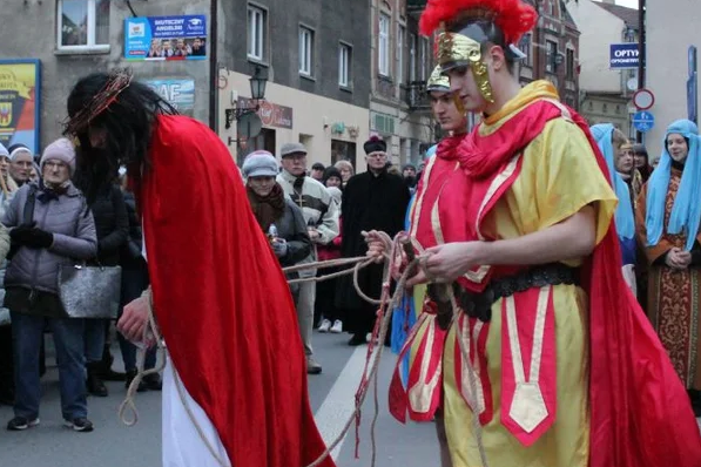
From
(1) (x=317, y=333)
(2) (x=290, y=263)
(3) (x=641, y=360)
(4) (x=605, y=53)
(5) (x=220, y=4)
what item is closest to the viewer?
(3) (x=641, y=360)

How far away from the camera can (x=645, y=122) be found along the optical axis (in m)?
22.5

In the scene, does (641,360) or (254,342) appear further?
(254,342)

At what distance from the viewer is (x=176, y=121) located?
3697 millimetres

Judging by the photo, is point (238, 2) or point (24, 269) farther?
point (238, 2)

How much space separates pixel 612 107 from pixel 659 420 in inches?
2937

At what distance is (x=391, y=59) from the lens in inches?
1525

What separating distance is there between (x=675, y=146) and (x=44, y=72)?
2021 cm

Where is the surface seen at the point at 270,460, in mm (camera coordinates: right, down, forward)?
(-261, 739, 3825)

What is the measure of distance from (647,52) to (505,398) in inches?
857

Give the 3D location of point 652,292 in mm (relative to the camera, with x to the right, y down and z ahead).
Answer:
(2085, 407, 8235)

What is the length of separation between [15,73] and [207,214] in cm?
2355

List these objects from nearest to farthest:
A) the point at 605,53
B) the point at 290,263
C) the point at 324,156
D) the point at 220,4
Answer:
the point at 290,263, the point at 220,4, the point at 324,156, the point at 605,53

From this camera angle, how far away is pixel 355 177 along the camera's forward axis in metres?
11.5

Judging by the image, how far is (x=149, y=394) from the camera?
8.97 meters

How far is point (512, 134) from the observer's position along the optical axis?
127 inches

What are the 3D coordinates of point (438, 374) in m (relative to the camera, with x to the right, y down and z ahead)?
(0.26, 0.42, 3.53)

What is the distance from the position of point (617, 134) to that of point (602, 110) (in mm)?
68142

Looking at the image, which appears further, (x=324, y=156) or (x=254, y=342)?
(x=324, y=156)

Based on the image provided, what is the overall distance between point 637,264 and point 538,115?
5547 mm

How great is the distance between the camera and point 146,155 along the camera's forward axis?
3.62 m

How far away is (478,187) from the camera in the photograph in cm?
331

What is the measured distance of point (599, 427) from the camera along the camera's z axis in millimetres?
3115
